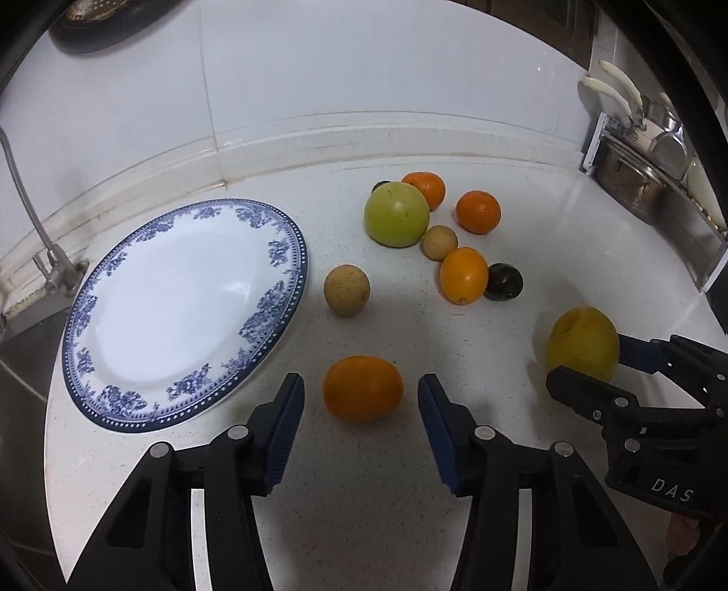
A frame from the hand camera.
In the OpenGL convention, where the camera looks down the negative z axis, which object has a z value nearer to zero, the orange at (362, 386) or the green apple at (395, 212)? Answer: the orange
Switching sharp focus from the orange at (362, 386) to the green apple, should the focus distance move farther or nearer? Answer: farther
